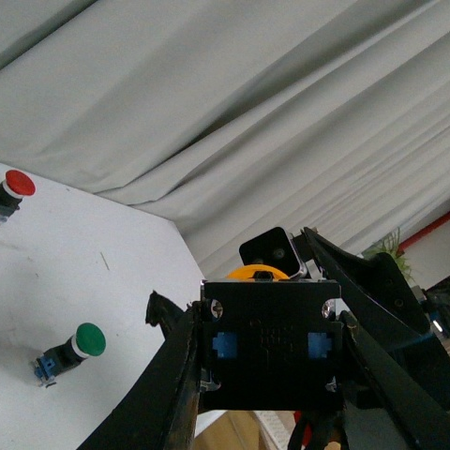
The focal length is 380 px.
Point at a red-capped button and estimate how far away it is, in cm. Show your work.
Pixel: (17, 180)
Endpoints: (7, 171), (30, 194)
Size in the image = sqrt((30 - 7)^2 + (194 - 171)^2) = 33 px
Real size: about 3.7 cm
Distance from the camera = focal length * real size / size in the image = 380 * 3.7 / 33 = 42.6 cm
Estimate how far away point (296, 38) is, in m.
0.599
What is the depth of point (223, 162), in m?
0.821
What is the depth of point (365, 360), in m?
0.077
